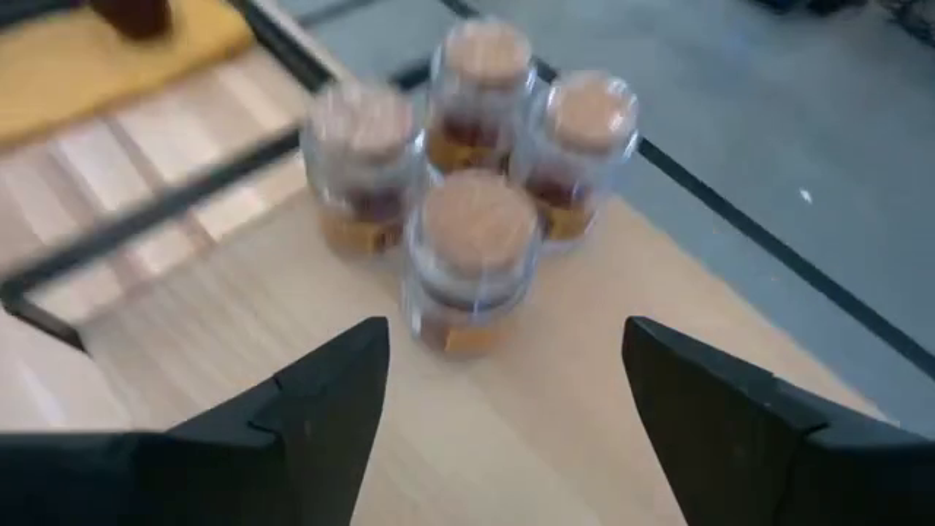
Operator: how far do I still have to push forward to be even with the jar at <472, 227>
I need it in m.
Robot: around 0.028 metres
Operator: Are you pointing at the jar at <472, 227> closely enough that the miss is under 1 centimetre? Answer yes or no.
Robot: no
